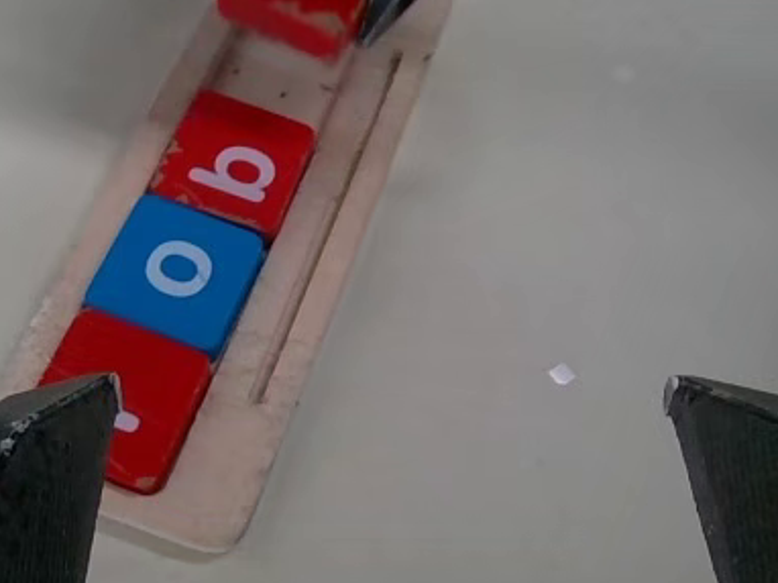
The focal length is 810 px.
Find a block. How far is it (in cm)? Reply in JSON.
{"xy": [180, 270], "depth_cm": 17.5}
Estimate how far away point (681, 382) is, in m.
0.099
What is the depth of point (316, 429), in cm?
17.4
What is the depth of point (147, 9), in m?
0.213
